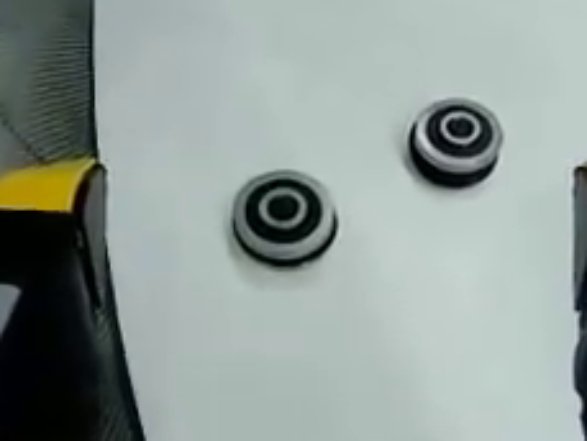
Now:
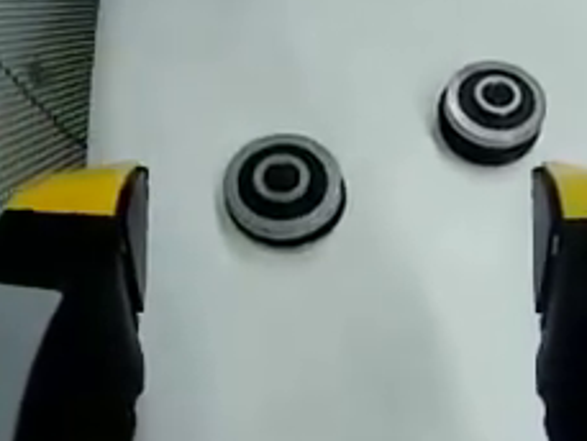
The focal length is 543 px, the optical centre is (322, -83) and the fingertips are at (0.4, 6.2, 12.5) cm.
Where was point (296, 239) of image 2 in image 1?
[296, 260]
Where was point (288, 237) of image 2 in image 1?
[289, 257]
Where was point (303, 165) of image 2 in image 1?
[301, 197]
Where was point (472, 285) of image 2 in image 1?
[450, 301]
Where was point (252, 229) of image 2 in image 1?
[258, 251]
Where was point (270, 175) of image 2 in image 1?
[273, 206]
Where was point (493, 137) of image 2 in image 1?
[458, 164]
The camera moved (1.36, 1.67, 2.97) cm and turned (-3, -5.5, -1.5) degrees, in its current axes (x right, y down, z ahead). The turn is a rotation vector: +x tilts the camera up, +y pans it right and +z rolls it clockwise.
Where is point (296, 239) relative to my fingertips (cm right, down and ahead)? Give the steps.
Same point in image 1: (296, 260)
Lens distortion: large, but it mostly cancels out here
Without the rotation = (296, 260) rotated by (3, 5.5, 1.5) degrees = (340, 221)
Disparity in x = 340 − 296 = 44 px
Pixels from centre = 340 − 322 = 18 px
Depth = (focal length × move right − pixels from centre × move ahead) ÷ disparity = (543 × 1.36 − 18 × 2.97) ÷ 44 = (738.48 − 53.46) ÷ 44 = 685.02 ÷ 44 = 15.6 cm
Right of the camera ≈ -0.9 cm
Down from the camera ≈ 10.6 cm
From the fingertips = (right, down, depth) − fingertips = (-0.9, 10.6, 15.6) − (0.4, 6.2, 12.5) = (-1.3, 4.4, 3.1) cm
Between the fingers? no
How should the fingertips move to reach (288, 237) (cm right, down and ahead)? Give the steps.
Same point in image 1: (289, 257)
Lens distortion: large, but it mostly cancels out here
Without the rotation = (289, 257) rotated by (3, 5.5, 1.5) degrees = (333, 218)
Disparity in x = 333 − 288 = 45 px
Pixels from centre = 333 − 322 = 11 px
Depth = (focal length × move right − pixels from centre × move ahead) ÷ disparity = (543 × 1.36 − 11 × 2.97) ÷ 45 = (738.48 − 32.67) ÷ 45 = 705.81 ÷ 45 = 15.7 cm
Right of the camera ≈ -1.1 cm
Down from the camera ≈ 10.6 cm
From the fingertips = (right, down, depth) − fingertips = (-1.1, 10.6, 15.7) − (0.4, 6.2, 12.5) = (-1.5, 4.4, 3.2) cm
Between the fingers? no
